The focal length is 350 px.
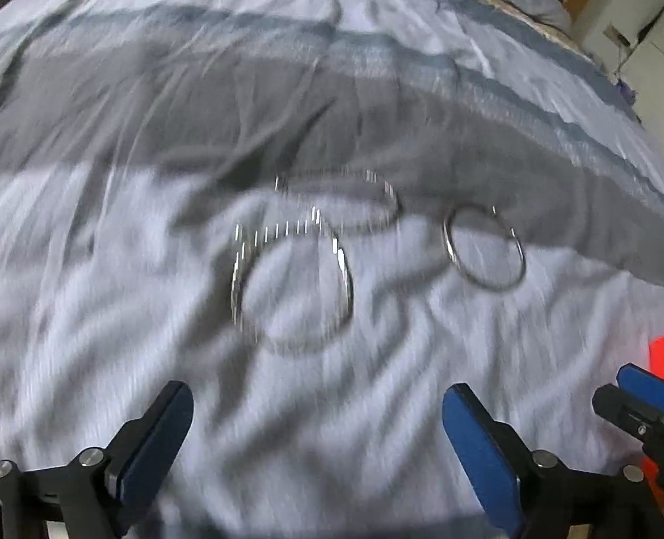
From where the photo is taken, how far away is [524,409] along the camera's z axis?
17.6 cm

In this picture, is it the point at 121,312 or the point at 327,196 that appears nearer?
the point at 121,312

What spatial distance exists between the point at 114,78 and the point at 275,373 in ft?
0.838

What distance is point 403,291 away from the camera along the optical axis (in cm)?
19.0

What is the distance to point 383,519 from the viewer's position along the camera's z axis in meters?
0.135

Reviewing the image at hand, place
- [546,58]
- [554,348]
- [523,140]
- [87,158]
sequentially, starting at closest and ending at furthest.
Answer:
1. [87,158]
2. [554,348]
3. [523,140]
4. [546,58]

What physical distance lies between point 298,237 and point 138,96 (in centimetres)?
16.3

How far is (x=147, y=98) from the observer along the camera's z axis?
0.203 metres

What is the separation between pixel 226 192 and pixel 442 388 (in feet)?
0.526

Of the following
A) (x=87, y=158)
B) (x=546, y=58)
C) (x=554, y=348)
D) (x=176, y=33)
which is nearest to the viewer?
(x=87, y=158)

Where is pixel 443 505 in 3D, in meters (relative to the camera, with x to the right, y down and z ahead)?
(0.059, 0.120, 0.144)

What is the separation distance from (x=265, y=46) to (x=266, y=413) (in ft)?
0.994

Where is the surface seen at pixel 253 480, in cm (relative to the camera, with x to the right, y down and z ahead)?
(-3.3, 9.1, 12.9)

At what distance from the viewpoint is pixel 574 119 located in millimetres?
425

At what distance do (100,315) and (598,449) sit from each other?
1.070 ft

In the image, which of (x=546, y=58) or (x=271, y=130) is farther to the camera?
(x=546, y=58)

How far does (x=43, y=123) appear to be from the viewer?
178 millimetres

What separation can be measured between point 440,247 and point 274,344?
4.71 inches

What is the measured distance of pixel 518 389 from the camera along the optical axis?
0.181 meters

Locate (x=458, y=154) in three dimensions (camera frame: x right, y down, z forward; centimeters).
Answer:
(10.3, -9.4, 26.1)

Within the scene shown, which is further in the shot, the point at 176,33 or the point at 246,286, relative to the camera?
the point at 176,33

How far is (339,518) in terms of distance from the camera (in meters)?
0.131

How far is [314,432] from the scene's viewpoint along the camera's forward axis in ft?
0.479
